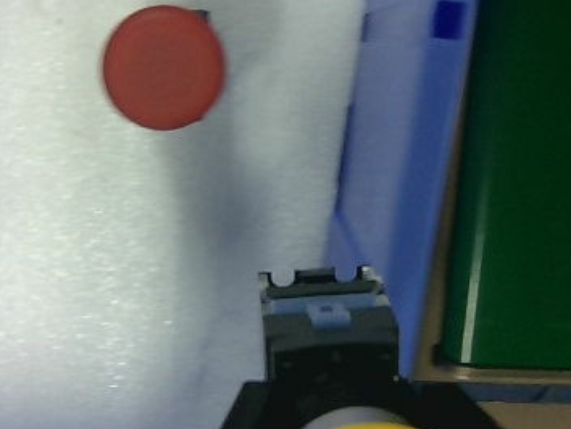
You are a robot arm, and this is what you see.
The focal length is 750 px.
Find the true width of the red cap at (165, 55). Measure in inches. 1.6 inches
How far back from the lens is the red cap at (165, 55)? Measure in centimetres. 25.7 centimetres
